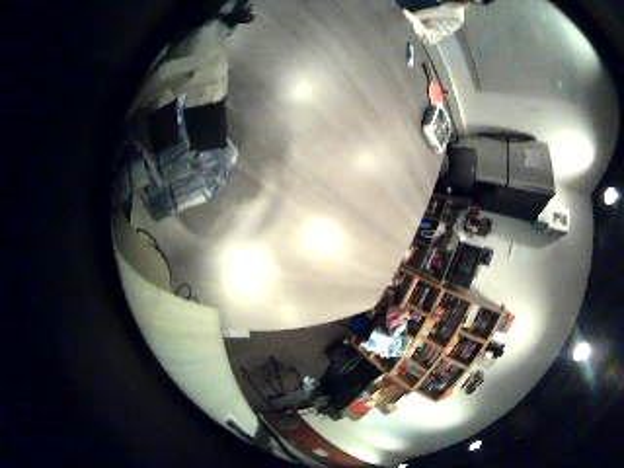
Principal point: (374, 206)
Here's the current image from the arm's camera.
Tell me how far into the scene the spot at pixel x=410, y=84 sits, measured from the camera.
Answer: Around 40.2 cm.
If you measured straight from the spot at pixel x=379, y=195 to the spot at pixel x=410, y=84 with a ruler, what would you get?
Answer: The distance is about 40.3 cm.
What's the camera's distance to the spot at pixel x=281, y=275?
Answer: I'd say 23.8 cm.
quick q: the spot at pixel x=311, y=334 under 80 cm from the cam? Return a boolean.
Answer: false
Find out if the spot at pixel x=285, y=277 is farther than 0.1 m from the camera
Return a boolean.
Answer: true
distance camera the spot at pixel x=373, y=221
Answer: That's 39.6 cm.
